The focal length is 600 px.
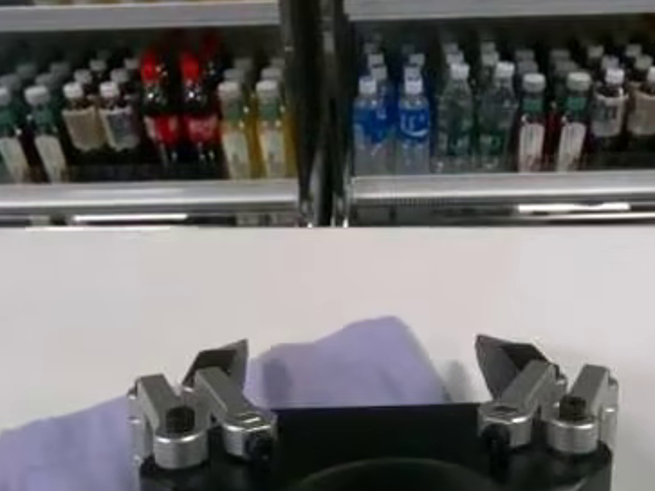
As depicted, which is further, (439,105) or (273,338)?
(439,105)

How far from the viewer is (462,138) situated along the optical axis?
1116 mm

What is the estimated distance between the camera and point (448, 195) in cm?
110.2

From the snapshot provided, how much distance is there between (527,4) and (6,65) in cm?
102.3

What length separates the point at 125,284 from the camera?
0.283 meters

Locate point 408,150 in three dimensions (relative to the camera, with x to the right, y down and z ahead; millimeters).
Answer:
(156, -179, 1133)

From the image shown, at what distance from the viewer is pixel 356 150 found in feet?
3.709

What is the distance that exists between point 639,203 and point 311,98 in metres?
0.634

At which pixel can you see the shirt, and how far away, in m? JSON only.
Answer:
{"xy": [338, 358], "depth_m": 0.232}

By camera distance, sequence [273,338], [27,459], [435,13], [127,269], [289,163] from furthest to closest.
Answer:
[289,163]
[435,13]
[127,269]
[273,338]
[27,459]

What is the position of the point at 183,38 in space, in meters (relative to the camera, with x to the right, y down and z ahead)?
(-0.286, -0.413, 1.235)

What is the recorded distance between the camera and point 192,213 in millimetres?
1164

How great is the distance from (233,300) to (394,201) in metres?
0.876

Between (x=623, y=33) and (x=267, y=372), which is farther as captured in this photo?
(x=623, y=33)

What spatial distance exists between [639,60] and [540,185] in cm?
30.0

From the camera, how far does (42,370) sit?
9.57 inches

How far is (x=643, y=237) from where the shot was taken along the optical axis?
0.924 feet

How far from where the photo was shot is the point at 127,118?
114.9 cm
